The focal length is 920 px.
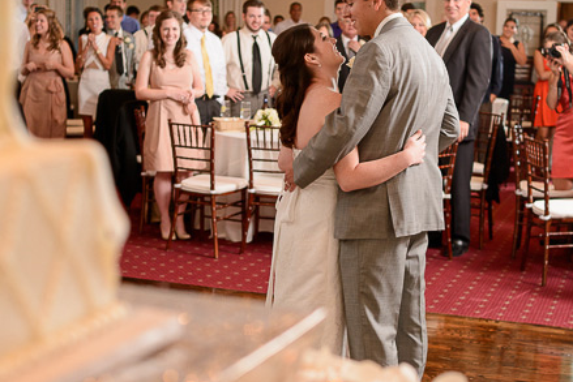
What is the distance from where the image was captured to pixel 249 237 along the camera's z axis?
23.3 ft

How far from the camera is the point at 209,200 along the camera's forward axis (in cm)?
748

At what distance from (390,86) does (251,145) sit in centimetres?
384

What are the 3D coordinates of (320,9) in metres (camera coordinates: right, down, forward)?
(0.64, -3.44, 17.54)

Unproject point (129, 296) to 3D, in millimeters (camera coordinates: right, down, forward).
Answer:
(-248, 167, 1454)

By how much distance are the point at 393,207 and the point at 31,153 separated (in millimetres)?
2181

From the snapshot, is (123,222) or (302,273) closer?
(123,222)

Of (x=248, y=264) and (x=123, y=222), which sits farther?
(x=248, y=264)

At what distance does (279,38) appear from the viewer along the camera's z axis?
3.26m

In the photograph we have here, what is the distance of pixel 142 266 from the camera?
6337mm

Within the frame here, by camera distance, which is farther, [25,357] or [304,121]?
[304,121]

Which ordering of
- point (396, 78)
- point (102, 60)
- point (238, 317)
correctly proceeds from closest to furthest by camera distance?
point (238, 317) < point (396, 78) < point (102, 60)

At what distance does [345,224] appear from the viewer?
320 cm

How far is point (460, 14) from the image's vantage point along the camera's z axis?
6.76 m

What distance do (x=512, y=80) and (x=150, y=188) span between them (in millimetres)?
5328

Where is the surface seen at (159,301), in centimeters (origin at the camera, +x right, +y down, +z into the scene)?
(-20, 17, 145)

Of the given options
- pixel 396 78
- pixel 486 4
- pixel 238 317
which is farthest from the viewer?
pixel 486 4

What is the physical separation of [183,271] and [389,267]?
3215 millimetres

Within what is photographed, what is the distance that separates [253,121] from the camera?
7.13 metres

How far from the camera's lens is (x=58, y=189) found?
1.13 m

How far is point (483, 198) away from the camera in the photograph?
7247 millimetres

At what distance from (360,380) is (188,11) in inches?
274

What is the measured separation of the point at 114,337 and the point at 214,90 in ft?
22.4
